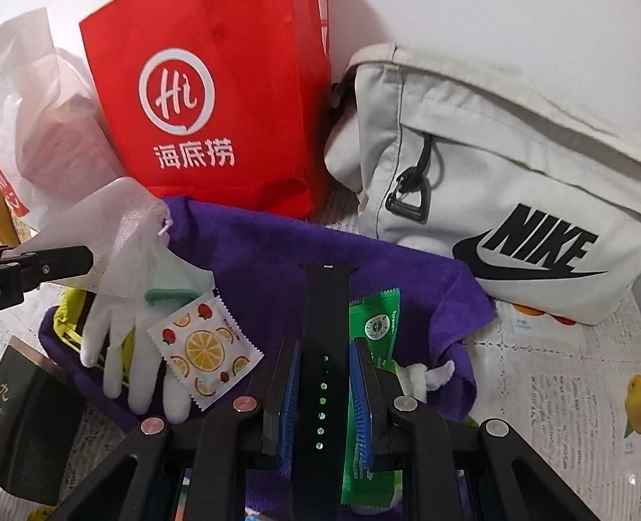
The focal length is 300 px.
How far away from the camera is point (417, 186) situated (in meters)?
0.21

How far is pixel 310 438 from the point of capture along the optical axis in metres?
0.10

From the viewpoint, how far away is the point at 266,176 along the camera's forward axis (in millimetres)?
266

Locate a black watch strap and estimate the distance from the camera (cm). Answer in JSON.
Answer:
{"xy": [323, 367], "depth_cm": 11.7}

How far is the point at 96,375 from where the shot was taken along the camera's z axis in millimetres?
171

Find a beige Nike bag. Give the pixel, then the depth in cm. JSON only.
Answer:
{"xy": [515, 181], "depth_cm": 16.9}

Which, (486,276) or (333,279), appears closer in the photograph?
(333,279)

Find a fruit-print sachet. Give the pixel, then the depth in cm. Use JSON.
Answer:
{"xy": [205, 352], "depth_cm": 18.7}

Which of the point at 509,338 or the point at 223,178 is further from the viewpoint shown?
the point at 223,178

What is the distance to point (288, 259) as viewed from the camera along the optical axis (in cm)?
27.1

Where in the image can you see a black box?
(19, 426)

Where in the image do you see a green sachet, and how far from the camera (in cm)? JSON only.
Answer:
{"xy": [380, 328], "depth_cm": 17.2}

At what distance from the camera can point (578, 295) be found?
18.7 cm

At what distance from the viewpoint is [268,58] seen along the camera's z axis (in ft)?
0.62

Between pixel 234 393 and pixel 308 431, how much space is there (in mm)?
108

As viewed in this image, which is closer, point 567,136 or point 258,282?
point 567,136

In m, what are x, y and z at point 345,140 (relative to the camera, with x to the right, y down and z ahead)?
(0.021, -0.105, 0.247)

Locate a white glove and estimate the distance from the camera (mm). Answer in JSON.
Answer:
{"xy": [144, 373], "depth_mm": 165}

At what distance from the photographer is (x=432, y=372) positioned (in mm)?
167

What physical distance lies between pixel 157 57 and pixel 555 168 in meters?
0.33

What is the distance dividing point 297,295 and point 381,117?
156 millimetres

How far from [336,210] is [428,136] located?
0.16 meters

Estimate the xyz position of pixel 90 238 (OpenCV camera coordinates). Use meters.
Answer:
(-0.152, -0.016, 0.157)
